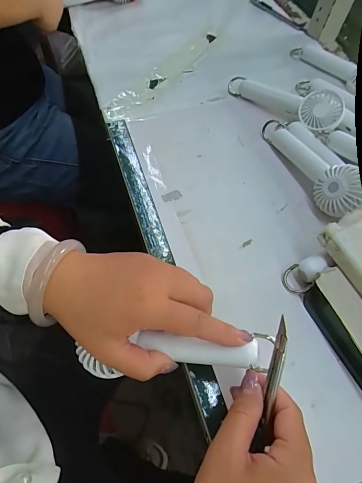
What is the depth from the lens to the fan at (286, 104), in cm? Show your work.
Opposite edges: (228, 93), (345, 111)
Real size across the line of sight ≈ 16.9 cm
Size in pixels = √((345 - 228)² + (111 - 93)²) = 118 px
Focal length ≈ 320 px
Distance = focal length × real size / size in pixels = 320 × 16.9 / 118 = 45.8 cm
